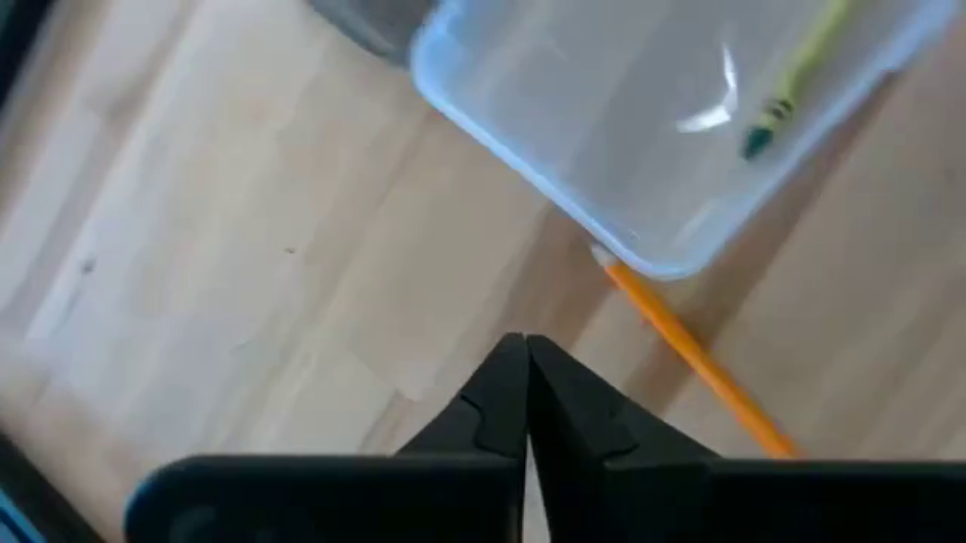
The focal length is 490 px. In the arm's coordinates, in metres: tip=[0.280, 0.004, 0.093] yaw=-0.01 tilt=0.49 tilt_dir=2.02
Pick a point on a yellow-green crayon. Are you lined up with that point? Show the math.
Yellow-green crayon: at (791, 79)
Going straight down, the gripper lands at: (566, 342)
Offset right in the image ≈ 0.086 m
Offset up in the image ≈ 0.098 m
Image right, in the arm's axes = (cos(yaw), sin(yaw)) = (cos(-0.01), sin(-0.01)) = (1.000, -0.010)
Image up, in the arm's axes = (-sin(yaw), cos(yaw)) = (0.010, 1.000)
Move = offset right × image right + offset up × image up = 0.086 × (1.000, -0.010) + 0.098 × (0.010, 1.000) = (0.087, 0.097) m
Goal = tip + move = (0.280, 0.004) + (0.087, 0.097) = (0.367, 0.101) m
Distance to move = √(0.087² + 0.097²) = 0.130 m
Lined up (within 0.02 m)? 0.130 ≥ 0.02, so no
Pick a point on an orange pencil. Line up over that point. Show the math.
Orange pencil: at (695, 355)
Going straight down, the gripper lands at: (566, 342)
Offset right in the image ≈ 0.049 m
Offset up in the image ≈ -0.005 m
Image right, in the arm's axes = (cos(yaw), sin(yaw)) = (cos(-0.01), sin(-0.01)) = (1.000, -0.010)
Image up, in the arm's axes = (-sin(yaw), cos(yaw)) = (0.010, 1.000)
Move = offset right × image right + offset up × image up = 0.049 × (1.000, -0.010) + (-0.005) × (0.010, 1.000) = (0.049, -0.005) m
Goal = tip + move = (0.280, 0.004) + (0.049, -0.005) = (0.329, -0.001) m
Distance to move = √(0.049² + (-0.005)²) = 0.049 m
Lined up already (within 0.02 m)? 0.049 ≥ 0.02, so no
